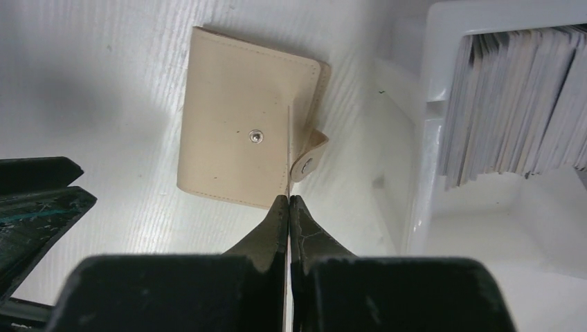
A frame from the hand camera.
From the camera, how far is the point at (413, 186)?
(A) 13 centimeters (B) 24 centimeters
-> (A)
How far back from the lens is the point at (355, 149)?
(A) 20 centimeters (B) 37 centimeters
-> (A)
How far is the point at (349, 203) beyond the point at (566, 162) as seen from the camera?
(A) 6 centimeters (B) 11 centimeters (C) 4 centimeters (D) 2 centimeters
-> (B)
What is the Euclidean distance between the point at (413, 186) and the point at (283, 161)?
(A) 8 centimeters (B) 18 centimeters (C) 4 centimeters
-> (A)
